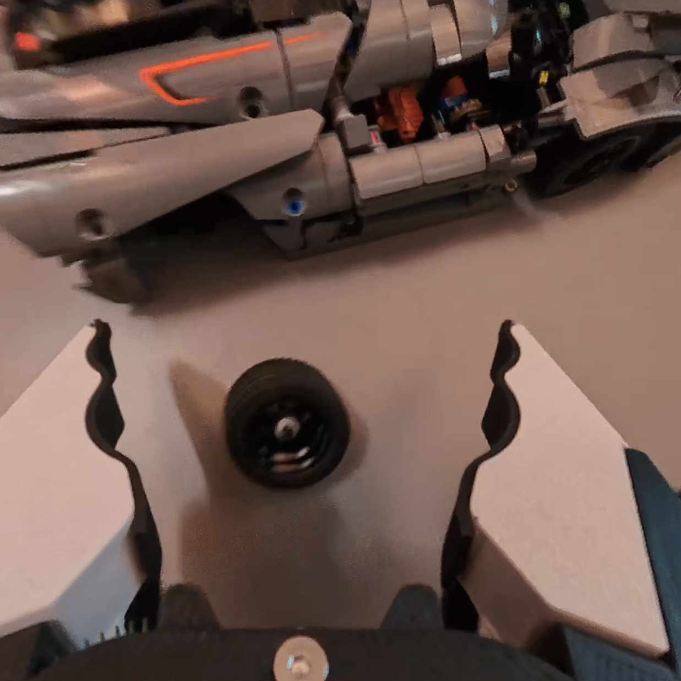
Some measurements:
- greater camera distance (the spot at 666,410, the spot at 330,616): spot at 666,410
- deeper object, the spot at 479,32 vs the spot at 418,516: spot at 418,516
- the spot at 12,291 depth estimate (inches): 6.8
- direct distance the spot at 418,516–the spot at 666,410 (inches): 4.6
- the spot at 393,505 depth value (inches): 6.9
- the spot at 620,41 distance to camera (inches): 6.7
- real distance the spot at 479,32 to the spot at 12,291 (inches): 7.7
